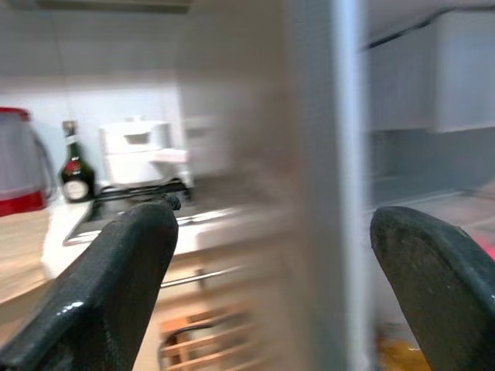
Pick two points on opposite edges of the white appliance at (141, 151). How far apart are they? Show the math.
Actual span ≈ 18.4 cm
Endpoints: (104, 159), (170, 146)
Span in the image = √((170 - 104)² + (159 - 146)²) = 67 px
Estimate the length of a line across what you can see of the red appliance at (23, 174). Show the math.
Actual span ≈ 26.7 cm
Endpoints: (23, 109), (23, 211)
Span in the image = 211 - 109 = 102 px
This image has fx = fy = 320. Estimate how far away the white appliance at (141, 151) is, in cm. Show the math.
Depth = focal length × actual span / span in the image = 320 × 18.4 / 67 = 87.9 cm
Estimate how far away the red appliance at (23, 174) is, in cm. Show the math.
Depth = focal length × actual span / span in the image = 320 × 26.7 / 102 = 83.8 cm
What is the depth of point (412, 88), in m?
0.351
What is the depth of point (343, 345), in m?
0.198
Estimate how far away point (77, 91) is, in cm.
96.5
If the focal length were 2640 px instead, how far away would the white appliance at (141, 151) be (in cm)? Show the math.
Depth = focal length × actual span / span in the image = 2640 × 18.4 / 67 = 725.0 cm
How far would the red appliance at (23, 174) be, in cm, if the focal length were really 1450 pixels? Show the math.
Depth = focal length × actual span / span in the image = 1450 × 26.7 / 102 = 379.6 cm
